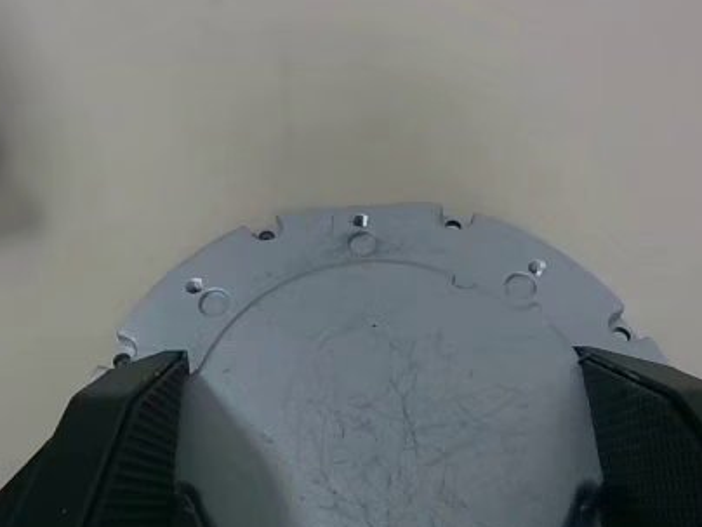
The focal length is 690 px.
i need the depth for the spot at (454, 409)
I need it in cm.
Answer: 9.3 centimeters
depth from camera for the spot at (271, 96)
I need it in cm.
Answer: 17.6 centimeters
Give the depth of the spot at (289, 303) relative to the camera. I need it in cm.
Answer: 10.2 centimeters
